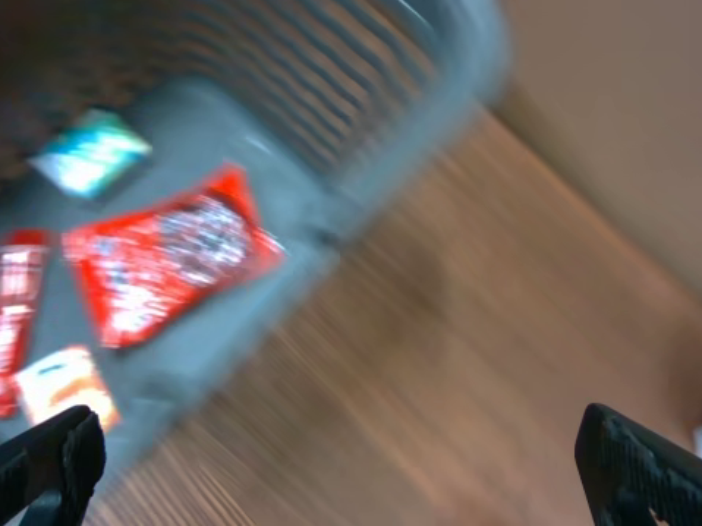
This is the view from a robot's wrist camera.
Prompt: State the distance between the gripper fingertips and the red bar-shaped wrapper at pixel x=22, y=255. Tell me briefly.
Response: 411 millimetres, roughly.

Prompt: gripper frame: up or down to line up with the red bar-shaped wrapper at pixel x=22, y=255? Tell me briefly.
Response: Move down.

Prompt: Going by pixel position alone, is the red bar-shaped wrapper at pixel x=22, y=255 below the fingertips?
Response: No.

